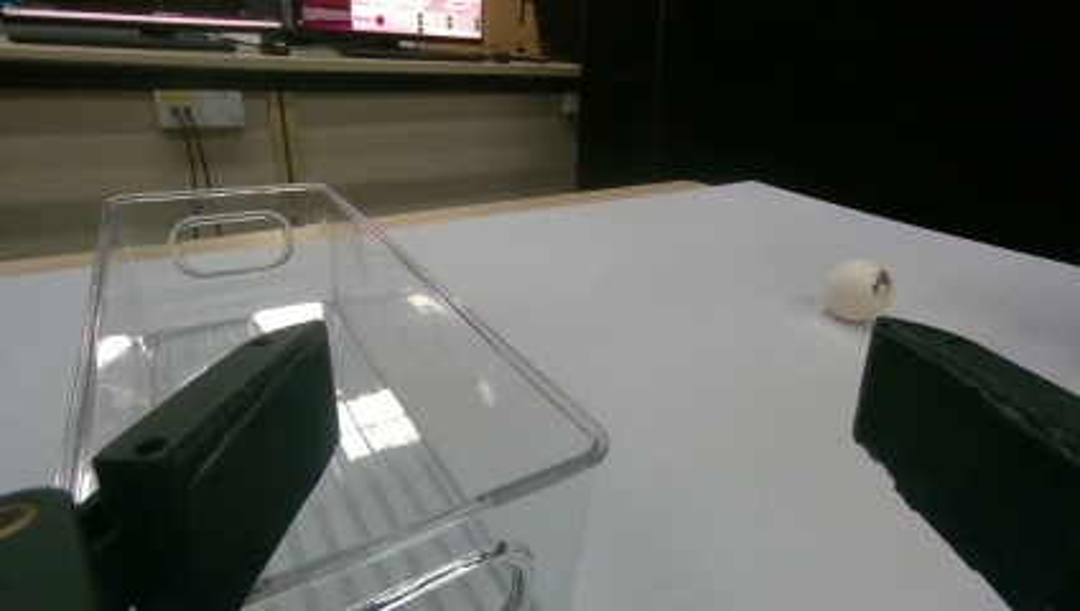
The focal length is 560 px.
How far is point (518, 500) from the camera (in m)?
0.117
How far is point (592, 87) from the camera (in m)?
1.418
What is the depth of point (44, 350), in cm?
27.7
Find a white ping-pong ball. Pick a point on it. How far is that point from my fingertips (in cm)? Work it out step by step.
Where the fingertips would meet: pixel (587, 342), depth: about 11.4 cm
White ping-pong ball: pixel (859, 288), depth: about 34.0 cm
Forward = object depth - fingertip depth = 34.0 - 11.4 = 22.6 cm
Right of the fingertips: about 18.7 cm
Down from the fingertips: about -1.8 cm
Total distance = sqrt(forward^2 + right^2 + down^2) = sqrt(22.6^2 + 18.7^2 + (-1.8)^2) = 29.4 cm
